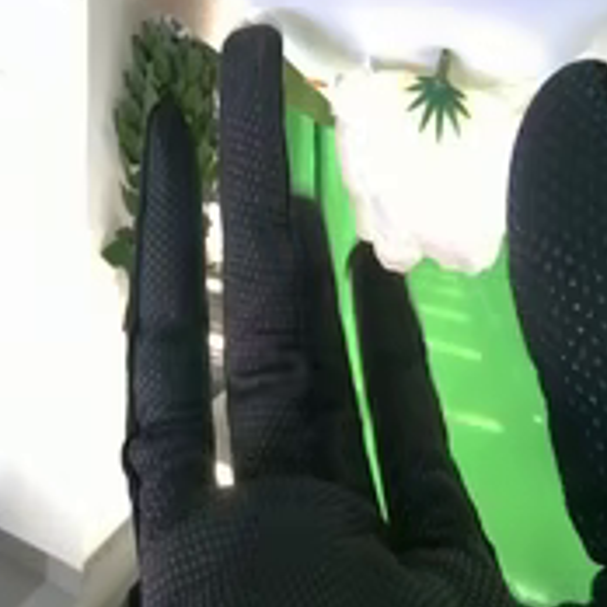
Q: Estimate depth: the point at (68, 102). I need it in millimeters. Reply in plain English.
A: The estimated depth of the point at (68, 102) from the camera is 2511 mm.
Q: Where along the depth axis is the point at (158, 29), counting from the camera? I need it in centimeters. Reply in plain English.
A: Relative to the camera, the point at (158, 29) sits at a depth of 275.8 cm.
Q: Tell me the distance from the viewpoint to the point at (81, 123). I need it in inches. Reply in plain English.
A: Relative to the camera, the point at (81, 123) sits at a depth of 98.6 in.
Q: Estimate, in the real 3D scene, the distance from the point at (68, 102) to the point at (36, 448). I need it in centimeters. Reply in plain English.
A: The actual distance between the point at (68, 102) and the point at (36, 448) is close to 133.1 cm.
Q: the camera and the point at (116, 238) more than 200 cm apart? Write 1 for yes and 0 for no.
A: 1
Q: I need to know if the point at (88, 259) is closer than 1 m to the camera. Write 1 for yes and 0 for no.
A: 0
